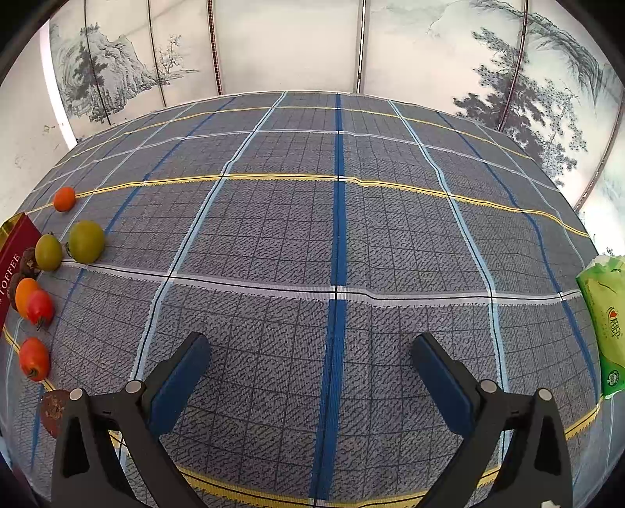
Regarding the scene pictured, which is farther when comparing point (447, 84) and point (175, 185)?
point (447, 84)

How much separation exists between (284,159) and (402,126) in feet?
0.648

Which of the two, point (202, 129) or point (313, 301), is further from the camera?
point (202, 129)

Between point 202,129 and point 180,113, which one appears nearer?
point 202,129

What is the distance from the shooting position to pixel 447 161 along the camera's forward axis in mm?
229

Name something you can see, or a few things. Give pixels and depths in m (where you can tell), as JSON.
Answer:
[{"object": "grey plaid cloth", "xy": [336, 234], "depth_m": 0.155}, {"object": "painted screen", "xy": [273, 43]}, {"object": "green tissue pack", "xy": [605, 320]}]

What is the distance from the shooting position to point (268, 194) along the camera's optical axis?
181 mm

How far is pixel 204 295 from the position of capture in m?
0.128

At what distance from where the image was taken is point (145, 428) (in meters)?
0.042

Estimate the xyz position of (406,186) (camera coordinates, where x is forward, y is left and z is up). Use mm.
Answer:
(191, -84, 70)

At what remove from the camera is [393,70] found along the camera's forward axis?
0.530 meters

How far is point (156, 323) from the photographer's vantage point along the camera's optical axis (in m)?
0.116

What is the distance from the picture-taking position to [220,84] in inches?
25.39

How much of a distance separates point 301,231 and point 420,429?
0.444 ft

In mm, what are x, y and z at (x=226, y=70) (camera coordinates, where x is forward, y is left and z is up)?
(602, 298, 689)

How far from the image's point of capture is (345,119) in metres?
0.287

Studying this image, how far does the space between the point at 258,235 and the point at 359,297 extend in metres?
0.077

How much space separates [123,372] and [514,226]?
32.9cm
